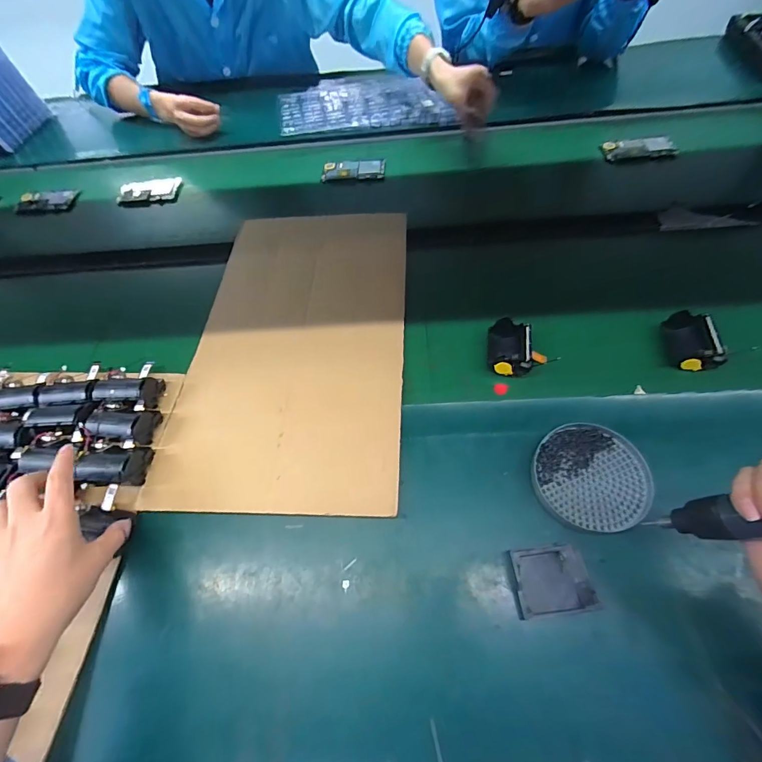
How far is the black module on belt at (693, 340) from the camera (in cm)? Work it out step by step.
Edge pixels: (660, 340), (721, 341)
True span ~ 7.8 cm
Span in the image = sqrt((721 - 660)**2 + (341 - 340)**2) = 61 px
Focal length ~ 400 px
Distance from the camera = focal length * true span / span in the image = 400 * 7.8 / 61 = 51.1 cm
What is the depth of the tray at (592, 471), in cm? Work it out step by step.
Edge pixels: (531, 478), (652, 478)
True span ~ 13.0 cm
Span in the image = 652 - 531 = 121 px
Distance from the camera = focal length * true span / span in the image = 400 * 13.0 / 121 = 43.0 cm
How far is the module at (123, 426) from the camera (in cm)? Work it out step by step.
Edge pixels: (83, 424), (160, 424)
True span ~ 9.6 cm
Span in the image = 160 - 83 = 77 px
Distance from the camera = focal length * true span / span in the image = 400 * 9.6 / 77 = 49.9 cm
